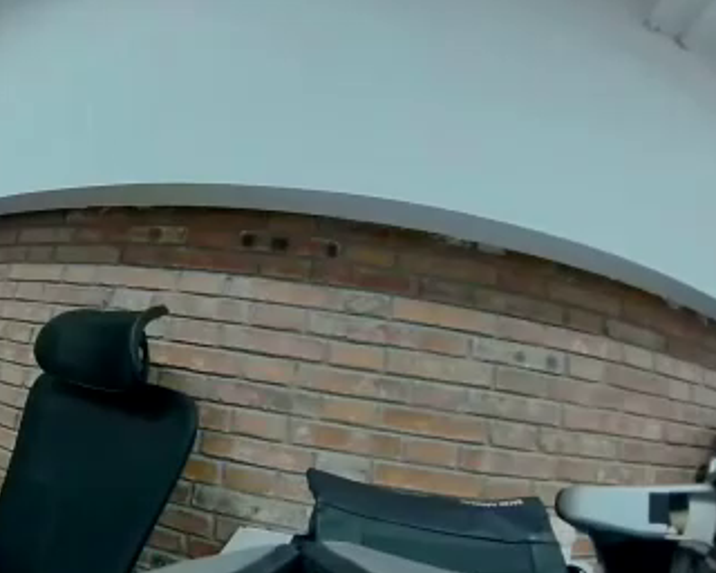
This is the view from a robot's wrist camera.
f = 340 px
Measured from the camera, the farther of pixel x=200, y=493 and the bag seen at x=450, y=529 is pixel x=200, y=493.
Between pixel x=191, y=121 and pixel x=491, y=567, the nearer to the camera turns out to be pixel x=491, y=567.
The distance from the camera to pixel x=224, y=321 is 688 mm.
The camera is separated from pixel x=267, y=285 by 725 mm.
Straight-line distance, the bag seen at x=450, y=529 to pixel x=491, y=567: 58 mm.
From where the picture was taken, pixel x=23, y=278 is about 689 mm away.
The range from the camera to pixel x=450, y=204 is 667 mm.
